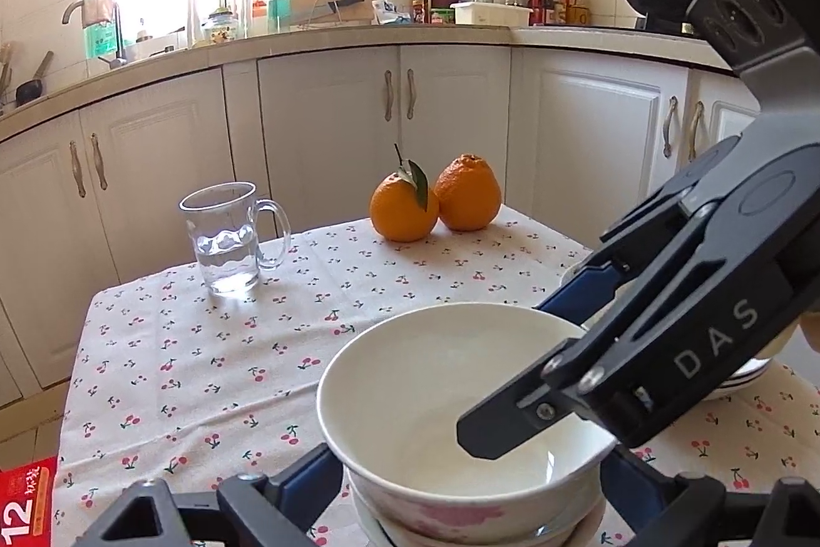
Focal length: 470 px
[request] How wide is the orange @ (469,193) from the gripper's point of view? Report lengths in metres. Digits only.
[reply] 0.074
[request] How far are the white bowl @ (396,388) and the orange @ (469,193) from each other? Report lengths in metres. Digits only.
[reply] 0.384
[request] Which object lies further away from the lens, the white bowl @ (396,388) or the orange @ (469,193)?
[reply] orange
